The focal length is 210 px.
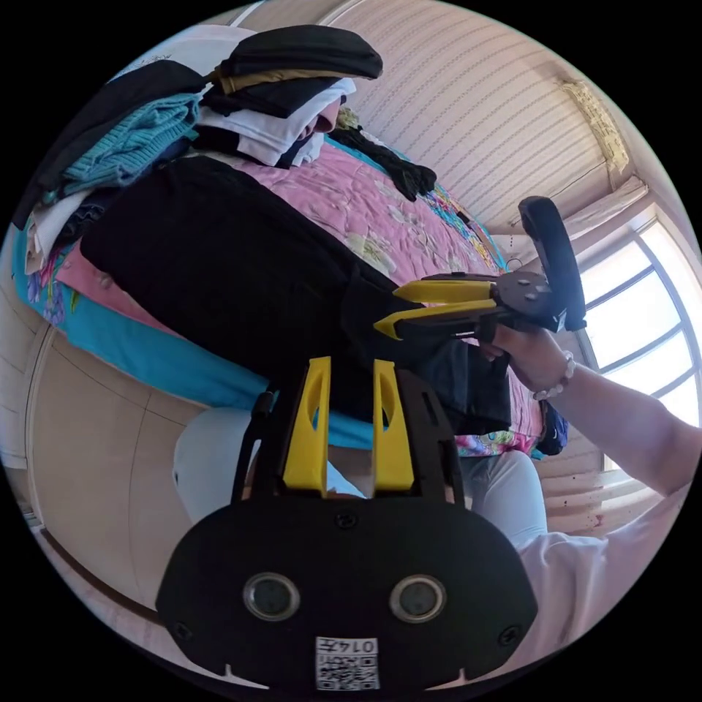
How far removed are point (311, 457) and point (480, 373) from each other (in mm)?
334

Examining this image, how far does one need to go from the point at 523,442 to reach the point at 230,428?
74.1cm

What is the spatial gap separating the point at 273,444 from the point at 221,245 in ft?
0.571

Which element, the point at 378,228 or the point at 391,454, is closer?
the point at 391,454

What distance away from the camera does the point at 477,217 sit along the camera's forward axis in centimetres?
146.2

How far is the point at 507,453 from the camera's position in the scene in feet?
1.496

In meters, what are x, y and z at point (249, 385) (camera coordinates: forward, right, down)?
(0.196, -0.108, 0.028)

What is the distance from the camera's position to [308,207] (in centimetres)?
26.7

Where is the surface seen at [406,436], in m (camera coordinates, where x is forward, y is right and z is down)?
(0.076, 0.021, 0.031)

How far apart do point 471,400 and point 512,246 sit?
2098 millimetres

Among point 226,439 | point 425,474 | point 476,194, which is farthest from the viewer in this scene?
point 476,194

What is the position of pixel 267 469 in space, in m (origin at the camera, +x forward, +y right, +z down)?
(0.062, -0.030, 0.039)

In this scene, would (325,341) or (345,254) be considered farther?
(345,254)

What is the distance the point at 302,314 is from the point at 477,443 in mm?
430

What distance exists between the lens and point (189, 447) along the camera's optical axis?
150mm

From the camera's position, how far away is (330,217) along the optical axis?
284mm

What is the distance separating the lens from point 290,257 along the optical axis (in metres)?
0.184

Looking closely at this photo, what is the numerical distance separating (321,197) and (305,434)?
0.384 m

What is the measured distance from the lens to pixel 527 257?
1.434 metres

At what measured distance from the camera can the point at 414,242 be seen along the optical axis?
0.448 meters

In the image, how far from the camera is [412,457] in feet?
0.224

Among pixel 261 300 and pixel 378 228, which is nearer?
pixel 261 300

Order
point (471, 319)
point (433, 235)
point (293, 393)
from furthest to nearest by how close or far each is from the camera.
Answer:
1. point (433, 235)
2. point (471, 319)
3. point (293, 393)
